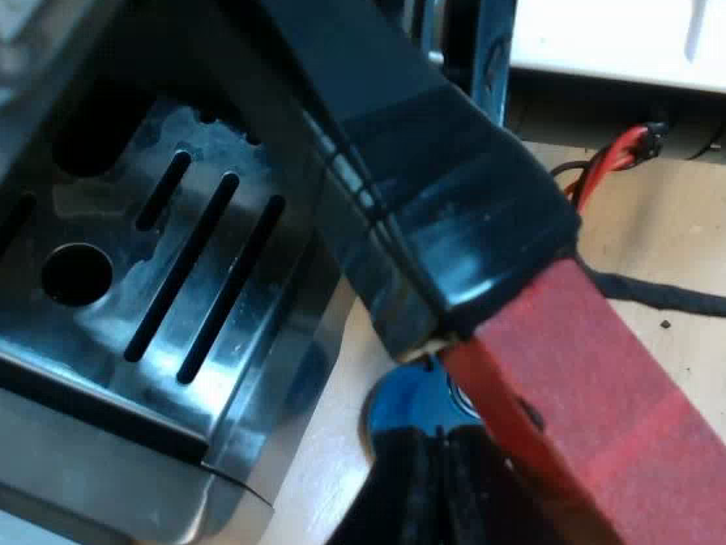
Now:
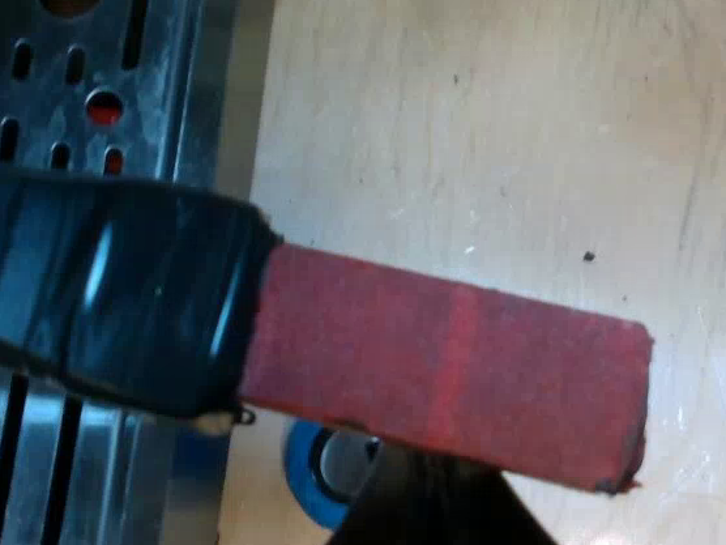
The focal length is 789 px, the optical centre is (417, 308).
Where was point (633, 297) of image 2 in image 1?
[695, 371]
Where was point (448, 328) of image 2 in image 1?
moved
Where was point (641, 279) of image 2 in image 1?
[704, 358]
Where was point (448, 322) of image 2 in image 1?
moved
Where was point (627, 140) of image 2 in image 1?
[713, 245]
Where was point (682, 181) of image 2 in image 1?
out of view
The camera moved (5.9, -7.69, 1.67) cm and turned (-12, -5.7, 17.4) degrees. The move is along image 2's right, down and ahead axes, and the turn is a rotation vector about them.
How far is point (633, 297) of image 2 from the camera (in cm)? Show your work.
Same point in image 1: (695, 371)
Lens distortion: small
Corrected for the turn = (695, 371) rotated by (12, 5.7, -17.4) degrees = (772, 103)
Shift in y = 103 - 297 = -194 px
Pixels from centre = 103 - 308 = -205 px
Depth = (focal length * move down - pixels from centre * move ahead) / shift = (789 * (-7.69) - (-205) * 1.67) / (-194) = (-6067.41 - (-342.35)) / (-194) = -5725.06 / (-194) = 29.5 cm
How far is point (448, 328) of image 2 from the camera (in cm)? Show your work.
Same point in image 1: it moved, so can't triangulate
Estimated depth: about 8.8 cm
